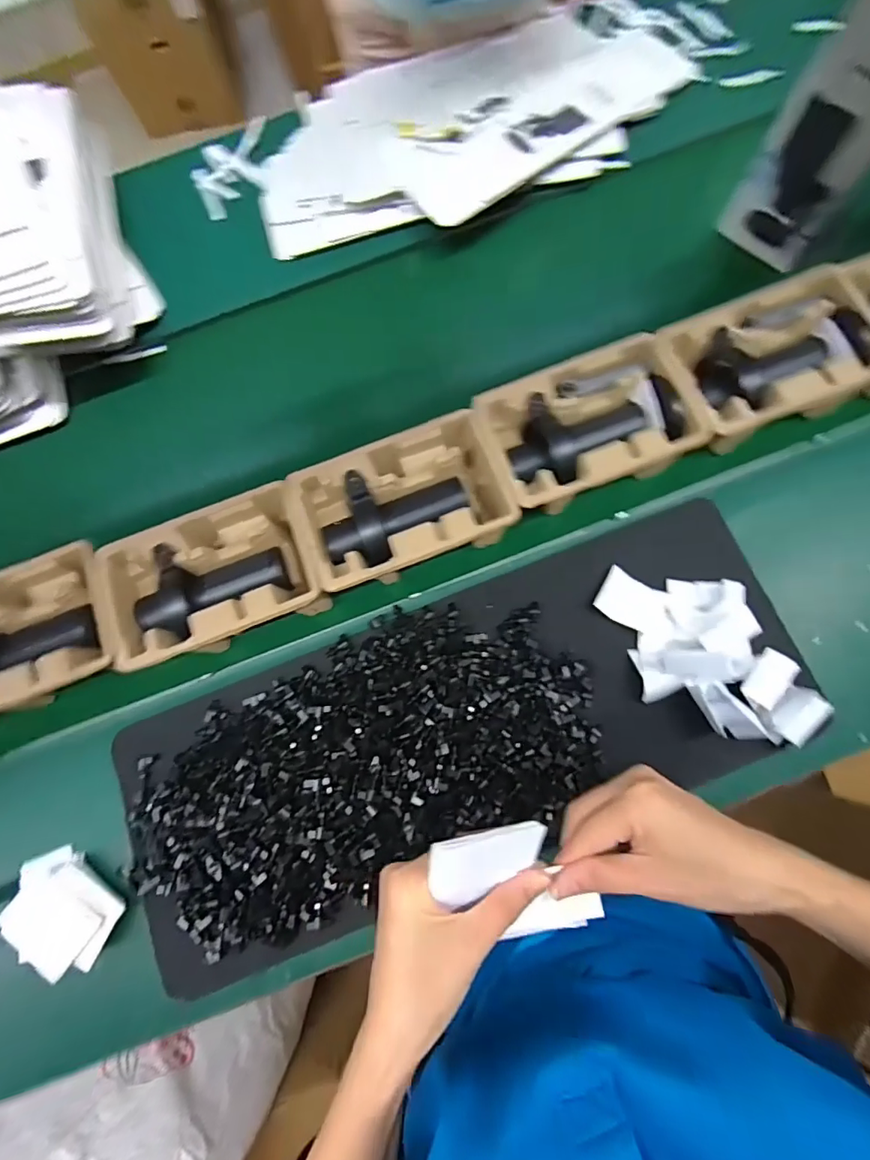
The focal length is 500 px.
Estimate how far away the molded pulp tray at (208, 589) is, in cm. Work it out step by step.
Opposite edges: (107, 620), (300, 551)
Real span ≈ 23.3 cm
Span in pixels = √((300 - 107)² + (620 - 551)²) = 205 px
Depth = focal length × real span / span in pixels = 500 × 23.3 / 205 = 56.8 cm
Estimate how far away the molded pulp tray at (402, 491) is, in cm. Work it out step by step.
Opposite edges: (298, 544), (506, 469)
Real span ≈ 25.4 cm
Span in pixels = √((506 - 298)² + (544 - 469)²) = 221 px
Depth = focal length × real span / span in pixels = 500 × 25.4 / 221 = 57.5 cm
